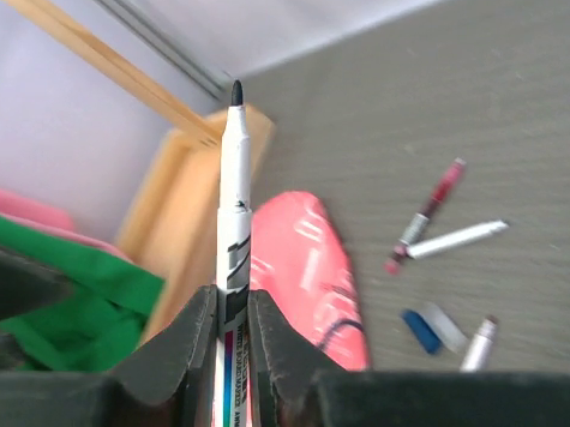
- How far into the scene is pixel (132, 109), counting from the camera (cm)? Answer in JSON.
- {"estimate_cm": 84.8}
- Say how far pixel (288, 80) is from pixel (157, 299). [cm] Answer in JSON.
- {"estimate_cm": 38.5}
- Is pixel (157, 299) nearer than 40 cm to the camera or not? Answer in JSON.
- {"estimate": false}
